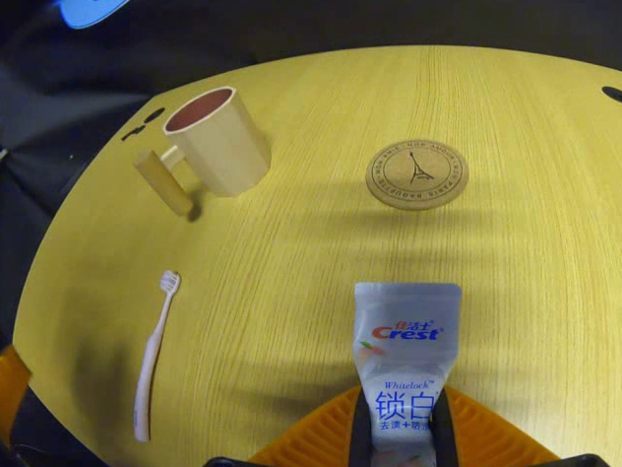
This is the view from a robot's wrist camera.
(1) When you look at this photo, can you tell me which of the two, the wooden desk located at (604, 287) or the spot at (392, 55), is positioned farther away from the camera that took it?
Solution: That's the spot at (392, 55).
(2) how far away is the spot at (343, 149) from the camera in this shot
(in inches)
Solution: 13.1 inches, roughly.
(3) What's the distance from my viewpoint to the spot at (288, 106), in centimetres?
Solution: It's 42.1 centimetres away.
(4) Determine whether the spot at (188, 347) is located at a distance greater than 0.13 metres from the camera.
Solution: Yes.
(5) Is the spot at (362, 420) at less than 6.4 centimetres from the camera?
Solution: No.
